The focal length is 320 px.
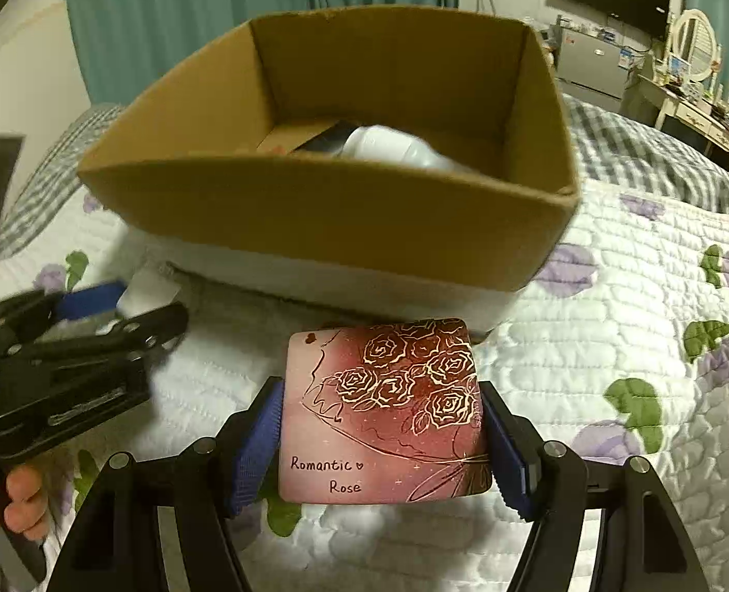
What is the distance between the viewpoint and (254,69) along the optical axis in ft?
0.688

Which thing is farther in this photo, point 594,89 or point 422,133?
point 594,89

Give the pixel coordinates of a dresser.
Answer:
(693, 119)

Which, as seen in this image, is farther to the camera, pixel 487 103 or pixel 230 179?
pixel 487 103

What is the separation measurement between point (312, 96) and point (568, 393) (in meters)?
0.288

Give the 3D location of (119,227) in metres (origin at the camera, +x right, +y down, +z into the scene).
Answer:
(-0.220, -0.062, 0.218)

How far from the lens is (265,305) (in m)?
0.181

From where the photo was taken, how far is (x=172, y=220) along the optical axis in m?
0.120

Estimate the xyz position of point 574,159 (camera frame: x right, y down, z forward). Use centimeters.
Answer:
(5.8, -3.8, 6.9)

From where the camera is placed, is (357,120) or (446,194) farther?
(357,120)

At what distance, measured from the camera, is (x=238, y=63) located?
0.623 ft

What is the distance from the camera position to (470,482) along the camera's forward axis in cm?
8.3

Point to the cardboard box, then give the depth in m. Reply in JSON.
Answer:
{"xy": [328, 210], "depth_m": 0.089}

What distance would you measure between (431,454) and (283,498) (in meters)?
0.051

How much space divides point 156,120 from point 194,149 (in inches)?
1.64

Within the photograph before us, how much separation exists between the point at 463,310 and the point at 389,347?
0.034m

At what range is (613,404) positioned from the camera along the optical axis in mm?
112

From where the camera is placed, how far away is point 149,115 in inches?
5.55

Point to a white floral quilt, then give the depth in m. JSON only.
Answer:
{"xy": [639, 314], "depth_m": 0.136}

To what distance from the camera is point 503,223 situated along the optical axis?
0.072 m
